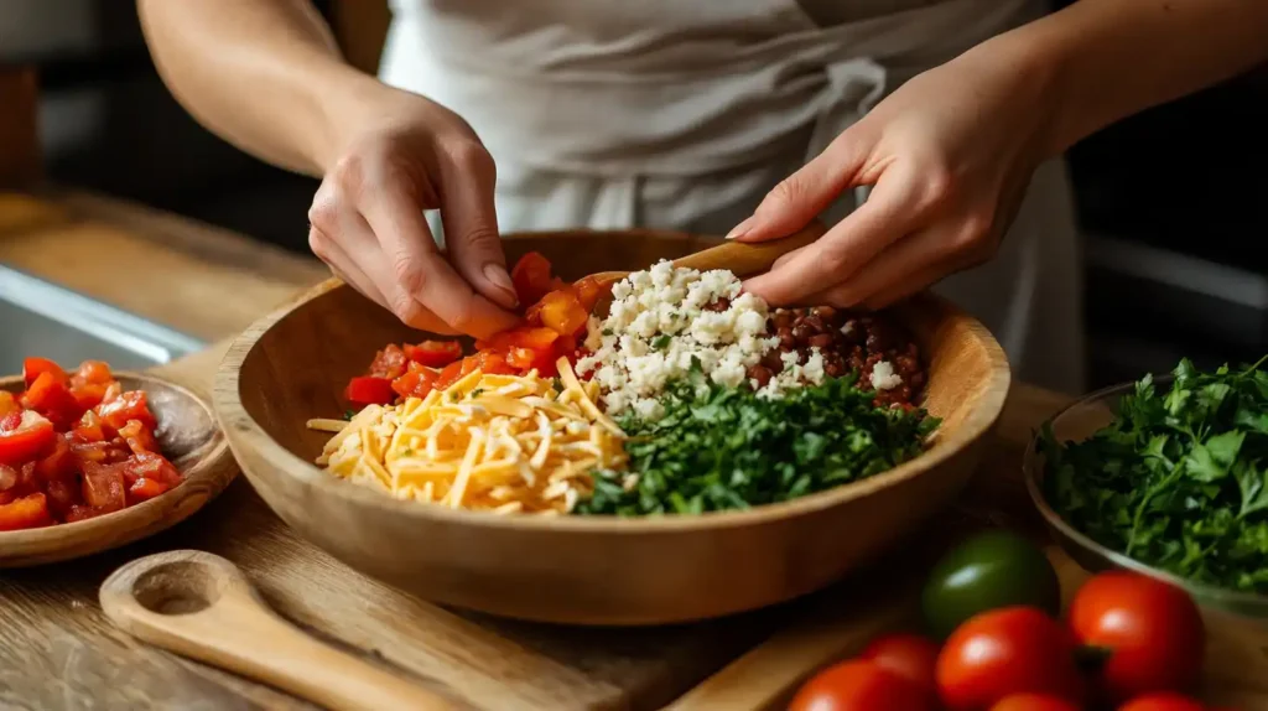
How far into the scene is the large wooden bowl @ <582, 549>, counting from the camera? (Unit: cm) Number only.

78.3

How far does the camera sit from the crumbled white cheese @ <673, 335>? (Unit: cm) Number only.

95.6

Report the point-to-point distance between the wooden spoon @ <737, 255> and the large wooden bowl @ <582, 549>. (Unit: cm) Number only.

26.6

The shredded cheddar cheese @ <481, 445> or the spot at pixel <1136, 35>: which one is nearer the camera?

shredded cheddar cheese @ <481, 445>

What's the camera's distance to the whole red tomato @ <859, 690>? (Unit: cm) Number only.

75.3

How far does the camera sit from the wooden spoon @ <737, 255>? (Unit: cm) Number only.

100.6

